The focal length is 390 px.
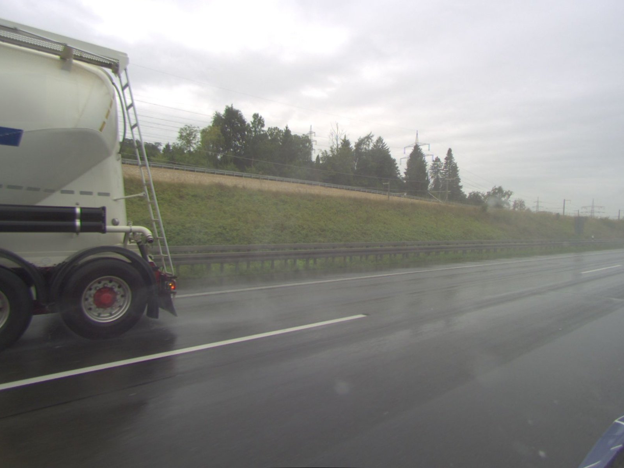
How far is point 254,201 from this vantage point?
21.1m

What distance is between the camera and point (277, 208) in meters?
21.4

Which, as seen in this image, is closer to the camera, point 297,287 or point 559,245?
point 297,287

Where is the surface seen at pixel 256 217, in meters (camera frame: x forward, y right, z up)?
(19.40, -2.78, 0.82)

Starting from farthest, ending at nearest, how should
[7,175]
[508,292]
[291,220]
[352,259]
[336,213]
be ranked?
[336,213] → [291,220] → [352,259] → [508,292] → [7,175]

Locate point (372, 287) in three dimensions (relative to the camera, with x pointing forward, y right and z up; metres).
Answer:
(9.53, 1.49, -1.27)

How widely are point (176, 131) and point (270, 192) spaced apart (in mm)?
17360

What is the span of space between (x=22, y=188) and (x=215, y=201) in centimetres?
1469

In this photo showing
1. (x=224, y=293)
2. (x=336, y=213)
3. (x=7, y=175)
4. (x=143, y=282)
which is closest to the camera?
(x=7, y=175)

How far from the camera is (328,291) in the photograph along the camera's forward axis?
9.00 meters

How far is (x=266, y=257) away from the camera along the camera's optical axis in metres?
13.5

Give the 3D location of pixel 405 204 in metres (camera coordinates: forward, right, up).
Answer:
(31.41, 7.60, 2.27)

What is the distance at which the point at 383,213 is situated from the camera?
2717cm

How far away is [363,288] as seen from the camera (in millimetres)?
9434

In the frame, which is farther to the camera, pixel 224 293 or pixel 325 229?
pixel 325 229

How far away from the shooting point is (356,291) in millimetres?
8888

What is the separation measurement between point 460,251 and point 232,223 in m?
13.0

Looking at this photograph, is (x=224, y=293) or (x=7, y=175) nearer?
(x=7, y=175)

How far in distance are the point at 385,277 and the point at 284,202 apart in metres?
12.8

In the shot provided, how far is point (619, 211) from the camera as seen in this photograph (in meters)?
1.79

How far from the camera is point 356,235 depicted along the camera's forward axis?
2164cm

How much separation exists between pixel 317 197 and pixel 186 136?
19.5 meters

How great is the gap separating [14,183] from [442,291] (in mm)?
8033
